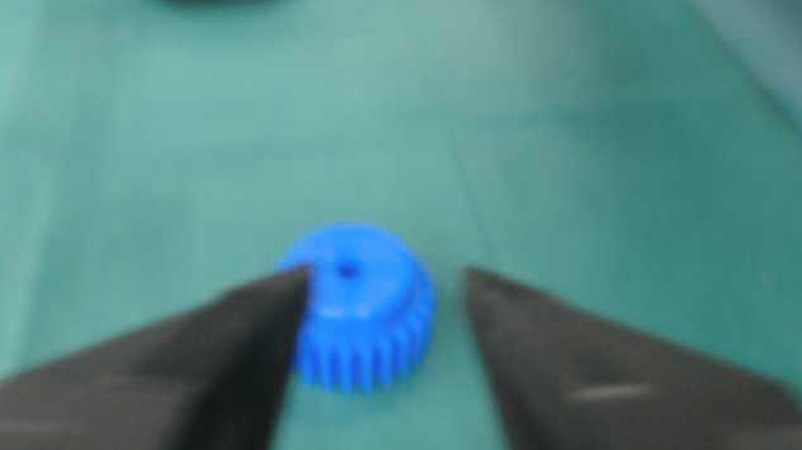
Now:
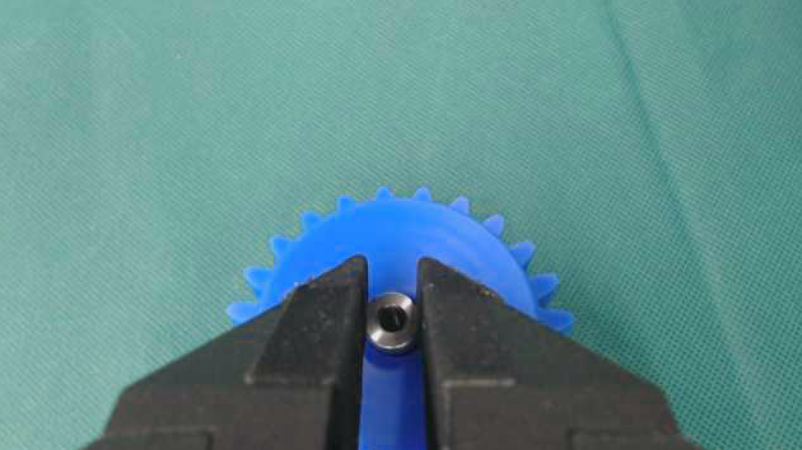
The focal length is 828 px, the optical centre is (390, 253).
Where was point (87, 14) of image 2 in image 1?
[193, 176]
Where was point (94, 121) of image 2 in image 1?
[196, 221]
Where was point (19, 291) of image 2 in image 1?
[155, 292]
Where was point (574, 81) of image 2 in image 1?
[447, 207]
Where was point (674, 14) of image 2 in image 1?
[499, 179]
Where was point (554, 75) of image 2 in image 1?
[436, 204]
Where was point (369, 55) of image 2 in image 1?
[341, 195]
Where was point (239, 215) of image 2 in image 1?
[271, 261]
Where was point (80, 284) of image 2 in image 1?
[188, 289]
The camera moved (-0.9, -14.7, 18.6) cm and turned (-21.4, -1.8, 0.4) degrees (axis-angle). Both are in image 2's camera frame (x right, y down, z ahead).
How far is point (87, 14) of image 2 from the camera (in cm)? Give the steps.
In image 1: (193, 176)
Lens distortion: small
Without the rotation = (193, 176) rotated by (21.4, 1.8, -0.4) degrees = (198, -160)
Parallax in y = -160 − 14 = -174 px
Pixels from centre = -160 − 253 = -413 px
Depth = (focal length × move down − pixels from centre × move ahead) / parallax = (828 × (-14.7) − (-413) × 18.6) / (-174) = (-12171.6 − (-7681.8)) / (-174) = -4489.8 / (-174) = 25.8 cm
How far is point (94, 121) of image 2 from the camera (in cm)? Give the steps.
In image 1: (196, 221)
Lens distortion: small
Without the rotation = (196, 221) rotated by (21.4, 1.8, -0.4) degrees = (206, -106)
Parallax in y = -106 − 121 = -227 px
Pixels from centre = -106 − 253 = -359 px
Depth = (focal length × move down − pixels from centre × move ahead) / parallax = (828 × (-14.7) − (-359) × 18.6) / (-227) = (-12171.6 − (-6677.4)) / (-227) = -5494.2 / (-227) = 24.2 cm
